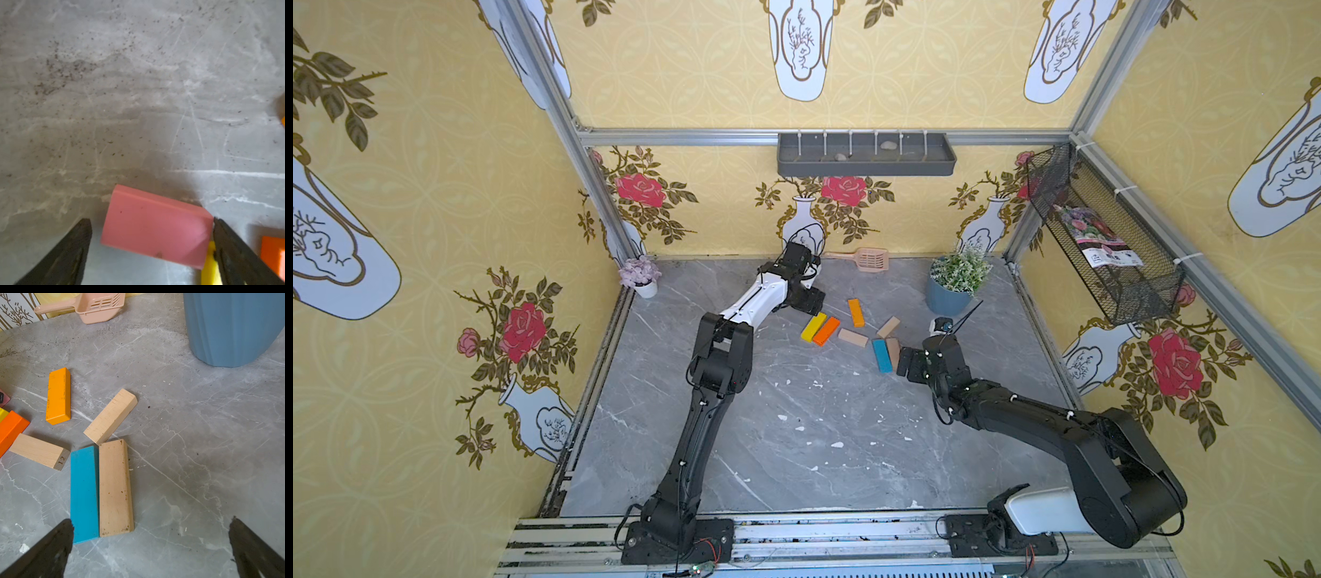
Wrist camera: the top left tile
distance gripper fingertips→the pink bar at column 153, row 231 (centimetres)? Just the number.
1.2
